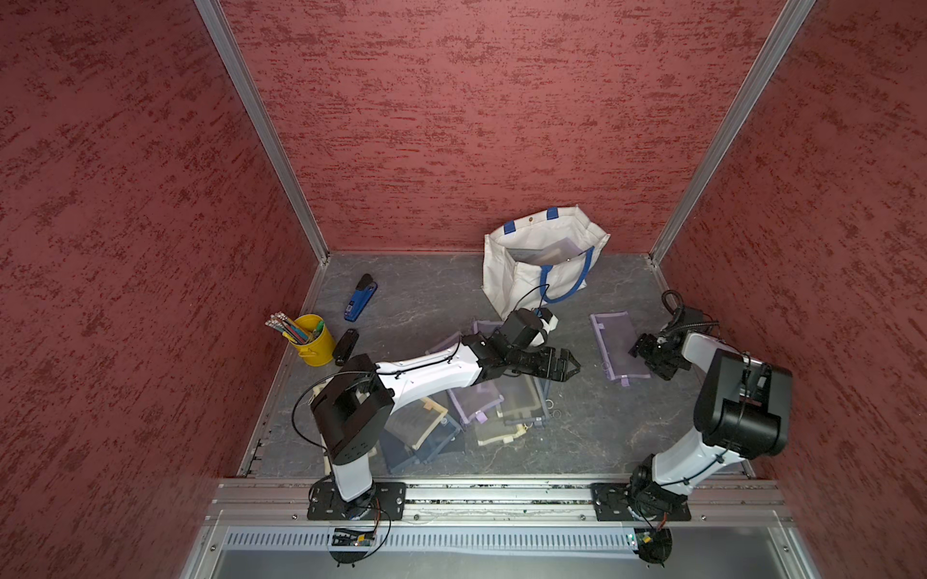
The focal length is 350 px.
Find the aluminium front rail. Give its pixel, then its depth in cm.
(502, 504), 76.3 cm
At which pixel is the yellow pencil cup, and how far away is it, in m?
(319, 351), 0.903 m
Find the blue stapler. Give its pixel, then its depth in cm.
(367, 286), 111.4 cm
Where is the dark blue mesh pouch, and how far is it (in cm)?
(399, 456), 80.3 cm
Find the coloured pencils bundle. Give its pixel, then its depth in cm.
(287, 326), 85.3 cm
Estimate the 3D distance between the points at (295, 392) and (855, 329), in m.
1.197
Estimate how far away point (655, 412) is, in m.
0.888
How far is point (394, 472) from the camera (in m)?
0.788
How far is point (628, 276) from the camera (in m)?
1.178
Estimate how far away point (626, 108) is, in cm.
87.5
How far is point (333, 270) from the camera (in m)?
1.192
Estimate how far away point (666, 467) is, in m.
0.626
